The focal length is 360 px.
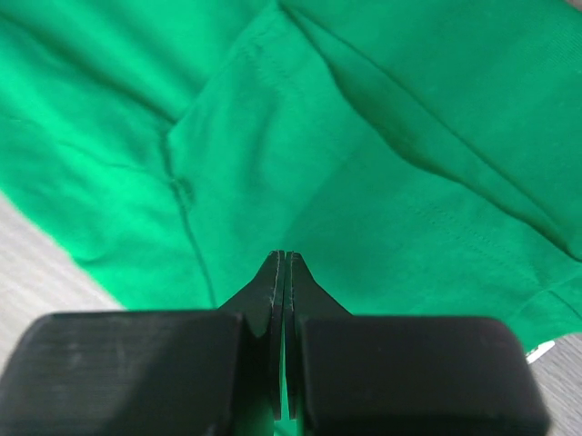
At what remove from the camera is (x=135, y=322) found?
0.03 meters

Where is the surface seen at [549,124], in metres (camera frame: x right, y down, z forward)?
(0.101, -0.036, 0.138)

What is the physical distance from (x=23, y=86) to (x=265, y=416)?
0.17m

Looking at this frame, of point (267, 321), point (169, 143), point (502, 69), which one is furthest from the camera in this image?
point (169, 143)

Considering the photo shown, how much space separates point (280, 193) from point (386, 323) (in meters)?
0.13

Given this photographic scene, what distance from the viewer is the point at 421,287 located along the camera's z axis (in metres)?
0.17

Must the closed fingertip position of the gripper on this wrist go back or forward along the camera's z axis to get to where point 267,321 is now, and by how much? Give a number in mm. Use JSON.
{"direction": "back", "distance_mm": 73}

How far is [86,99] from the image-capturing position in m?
0.15

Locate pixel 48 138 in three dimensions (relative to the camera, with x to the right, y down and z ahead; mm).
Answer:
(-117, -38, 169)

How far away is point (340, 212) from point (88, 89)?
4.86 inches

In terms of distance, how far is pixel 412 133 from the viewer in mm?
146

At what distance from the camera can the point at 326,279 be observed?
0.557ft

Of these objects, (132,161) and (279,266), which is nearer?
(279,266)

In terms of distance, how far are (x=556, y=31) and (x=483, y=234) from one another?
80 mm

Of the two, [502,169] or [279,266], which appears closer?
[279,266]

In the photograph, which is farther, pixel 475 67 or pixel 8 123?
pixel 8 123

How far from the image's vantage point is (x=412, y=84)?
0.463ft

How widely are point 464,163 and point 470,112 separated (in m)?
0.02

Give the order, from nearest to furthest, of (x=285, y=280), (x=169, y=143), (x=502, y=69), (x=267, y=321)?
(x=267, y=321) → (x=285, y=280) → (x=502, y=69) → (x=169, y=143)

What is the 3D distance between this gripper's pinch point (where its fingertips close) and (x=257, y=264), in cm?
2.6

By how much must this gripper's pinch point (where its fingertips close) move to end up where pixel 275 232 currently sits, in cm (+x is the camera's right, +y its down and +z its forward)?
(-0.5, -1.1, 1.7)

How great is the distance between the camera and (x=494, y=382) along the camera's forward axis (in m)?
0.03

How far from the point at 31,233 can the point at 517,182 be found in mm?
246

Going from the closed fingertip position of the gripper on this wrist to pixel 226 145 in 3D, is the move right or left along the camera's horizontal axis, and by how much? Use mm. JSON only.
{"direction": "left", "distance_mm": 26}

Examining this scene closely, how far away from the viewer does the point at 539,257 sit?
15.1 cm

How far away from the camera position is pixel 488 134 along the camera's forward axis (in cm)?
14.3

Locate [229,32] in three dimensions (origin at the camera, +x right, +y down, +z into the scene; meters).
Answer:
(-0.026, -0.077, 0.146)
